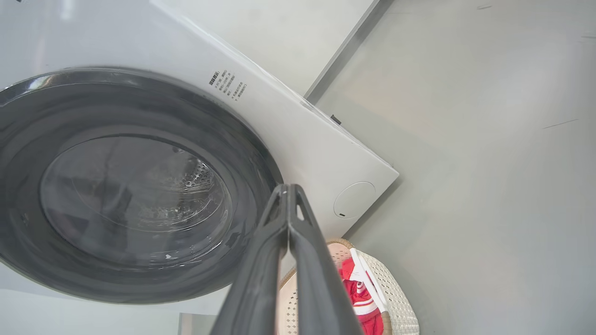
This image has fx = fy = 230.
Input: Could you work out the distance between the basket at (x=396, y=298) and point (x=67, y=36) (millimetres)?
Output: 600
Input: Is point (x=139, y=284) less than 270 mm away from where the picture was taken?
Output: No
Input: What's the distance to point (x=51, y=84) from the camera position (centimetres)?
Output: 25.4
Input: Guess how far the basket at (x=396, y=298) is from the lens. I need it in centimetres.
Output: 39.2
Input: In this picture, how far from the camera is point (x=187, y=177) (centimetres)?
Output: 43.1
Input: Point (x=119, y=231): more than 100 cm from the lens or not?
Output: No
